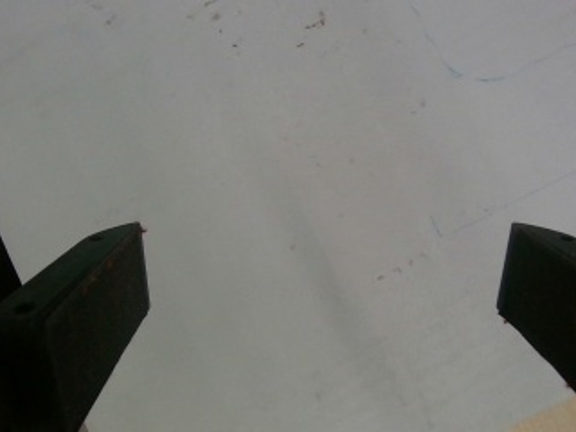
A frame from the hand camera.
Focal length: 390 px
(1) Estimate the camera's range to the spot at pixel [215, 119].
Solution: around 247 millimeters
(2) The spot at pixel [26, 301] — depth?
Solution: around 64 millimeters
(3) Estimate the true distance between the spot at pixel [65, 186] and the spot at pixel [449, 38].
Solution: around 260 millimeters
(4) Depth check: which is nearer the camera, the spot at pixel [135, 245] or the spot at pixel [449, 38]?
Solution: the spot at pixel [135, 245]
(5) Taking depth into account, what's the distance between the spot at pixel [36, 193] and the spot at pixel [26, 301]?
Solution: around 218 millimeters
